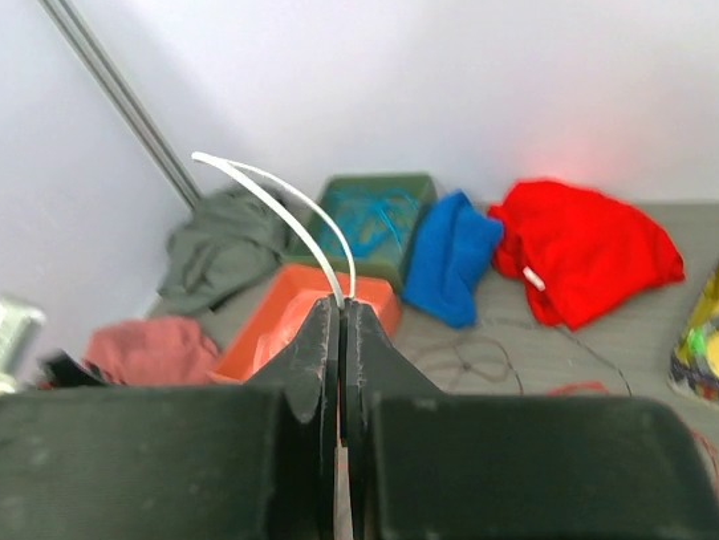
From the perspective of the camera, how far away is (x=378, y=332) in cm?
11.3

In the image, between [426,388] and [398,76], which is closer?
[426,388]

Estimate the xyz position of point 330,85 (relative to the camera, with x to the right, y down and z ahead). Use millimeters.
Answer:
(-41, -264, 733)

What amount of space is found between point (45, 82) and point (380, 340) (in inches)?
34.36

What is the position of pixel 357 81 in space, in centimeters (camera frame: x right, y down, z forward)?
(-0.3, -26.2, 71.4)

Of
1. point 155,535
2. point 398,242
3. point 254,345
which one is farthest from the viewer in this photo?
point 398,242

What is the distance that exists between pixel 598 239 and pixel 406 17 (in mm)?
355

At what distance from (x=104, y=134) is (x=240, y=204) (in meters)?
0.26

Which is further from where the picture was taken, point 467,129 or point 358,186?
point 358,186

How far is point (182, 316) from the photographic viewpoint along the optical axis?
0.86 metres

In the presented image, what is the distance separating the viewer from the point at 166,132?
3.065 ft

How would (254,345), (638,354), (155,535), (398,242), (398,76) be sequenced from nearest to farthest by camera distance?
(155,535) < (638,354) < (398,76) < (254,345) < (398,242)

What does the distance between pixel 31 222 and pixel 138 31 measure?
0.33 meters

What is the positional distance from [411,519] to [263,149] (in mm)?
900

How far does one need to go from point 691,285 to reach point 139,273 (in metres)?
0.86

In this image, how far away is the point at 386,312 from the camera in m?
0.66

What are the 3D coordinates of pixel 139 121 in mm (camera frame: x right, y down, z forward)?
(-388, -263, 902)

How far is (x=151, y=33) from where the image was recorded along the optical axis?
0.77 m

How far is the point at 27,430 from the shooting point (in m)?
0.03

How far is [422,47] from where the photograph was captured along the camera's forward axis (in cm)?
64.0

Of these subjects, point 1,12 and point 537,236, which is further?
point 1,12

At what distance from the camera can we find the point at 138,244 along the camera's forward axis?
94.5cm

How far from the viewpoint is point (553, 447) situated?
0.03m
